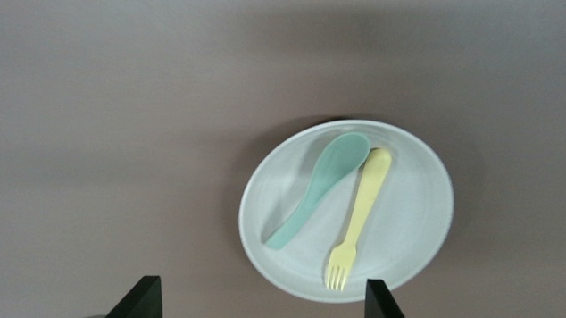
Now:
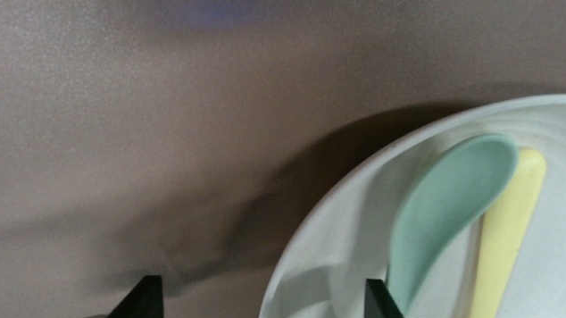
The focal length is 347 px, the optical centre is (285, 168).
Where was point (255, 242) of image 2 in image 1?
[248, 156]
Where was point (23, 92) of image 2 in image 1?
[181, 67]
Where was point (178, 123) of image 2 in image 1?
[233, 95]
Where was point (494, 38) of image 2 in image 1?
[366, 96]
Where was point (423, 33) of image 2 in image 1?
[337, 86]
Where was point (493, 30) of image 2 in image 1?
[366, 93]
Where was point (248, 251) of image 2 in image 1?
[244, 159]
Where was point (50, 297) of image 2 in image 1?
[154, 154]
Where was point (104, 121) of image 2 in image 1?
[205, 86]
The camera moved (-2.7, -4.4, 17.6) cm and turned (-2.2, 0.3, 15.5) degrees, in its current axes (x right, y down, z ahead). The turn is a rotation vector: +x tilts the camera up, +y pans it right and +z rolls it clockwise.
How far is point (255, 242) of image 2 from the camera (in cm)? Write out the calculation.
In image 1: (248, 156)
Lens distortion: small
Without the rotation = (248, 156) rotated by (2.2, -0.3, -15.5) degrees = (242, 153)
Disparity in y = 153 - 242 = -89 px
Pixels from centre = 153 - 168 = -15 px
Depth = (focal length * move down - pixels from centre * move ahead) / disparity = (347 * (-4.4) - (-15) * 17.6) / (-89) = (-1526.8 - (-264)) / (-89) = -1262.8 / (-89) = 14.2 cm
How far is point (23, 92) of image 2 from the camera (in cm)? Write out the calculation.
In image 1: (181, 67)
Lens distortion: small
Without the rotation = (181, 67) rotated by (2.2, -0.3, -15.5) degrees = (153, 85)
Disparity in x = 153 - 23 = 130 px
Pixels from centre = 153 - 285 = -132 px
Depth = (focal length * move right - pixels from centre * move ahead) / disparity = (347 * (-2.7) - (-132) * 17.6) / 130 = (-936.9 - (-2323.2)) / 130 = 1386.3 / 130 = 10.7 cm
